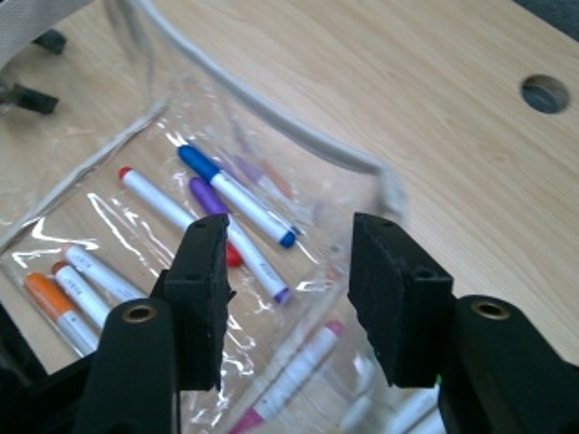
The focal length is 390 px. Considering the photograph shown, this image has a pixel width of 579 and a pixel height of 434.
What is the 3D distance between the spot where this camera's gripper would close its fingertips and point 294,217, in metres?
0.234

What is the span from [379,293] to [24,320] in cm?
31.8

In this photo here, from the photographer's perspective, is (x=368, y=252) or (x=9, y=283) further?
(x=9, y=283)

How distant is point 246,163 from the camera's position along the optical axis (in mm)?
362

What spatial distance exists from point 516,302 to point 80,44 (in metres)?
0.488

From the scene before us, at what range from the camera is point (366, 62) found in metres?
0.417

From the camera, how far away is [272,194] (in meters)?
0.353

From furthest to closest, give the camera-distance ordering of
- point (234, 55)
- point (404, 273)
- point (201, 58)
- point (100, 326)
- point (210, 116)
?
point (234, 55)
point (210, 116)
point (100, 326)
point (201, 58)
point (404, 273)

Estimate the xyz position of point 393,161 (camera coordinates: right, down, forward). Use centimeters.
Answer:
(9.6, -5.2, 37.6)

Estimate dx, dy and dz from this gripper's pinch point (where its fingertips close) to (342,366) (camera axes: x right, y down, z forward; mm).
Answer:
(40, 106, 187)

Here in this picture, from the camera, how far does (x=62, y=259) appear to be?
1.033 ft

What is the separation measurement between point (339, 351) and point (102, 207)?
0.767 feet

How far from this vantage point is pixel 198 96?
386 mm

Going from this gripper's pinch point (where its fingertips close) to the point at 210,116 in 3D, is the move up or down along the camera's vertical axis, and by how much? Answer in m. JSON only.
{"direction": "up", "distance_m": 0.105}

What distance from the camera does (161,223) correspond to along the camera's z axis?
0.334 m

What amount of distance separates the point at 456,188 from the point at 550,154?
103 millimetres

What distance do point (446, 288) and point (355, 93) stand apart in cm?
36.0

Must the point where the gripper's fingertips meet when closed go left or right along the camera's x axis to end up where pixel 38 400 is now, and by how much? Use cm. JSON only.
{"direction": "left", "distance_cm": 3.7}

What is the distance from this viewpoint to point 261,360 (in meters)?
0.301

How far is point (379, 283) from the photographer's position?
8.4 cm

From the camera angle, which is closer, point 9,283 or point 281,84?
point 9,283

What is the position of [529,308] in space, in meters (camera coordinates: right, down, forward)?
(0.194, 0.074, 0.336)

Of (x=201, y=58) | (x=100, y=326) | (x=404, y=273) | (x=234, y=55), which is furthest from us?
(x=234, y=55)

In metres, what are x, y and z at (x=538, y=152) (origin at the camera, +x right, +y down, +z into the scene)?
(0.235, -0.061, 0.392)

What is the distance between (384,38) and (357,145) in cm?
14.0

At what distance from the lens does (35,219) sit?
324 mm
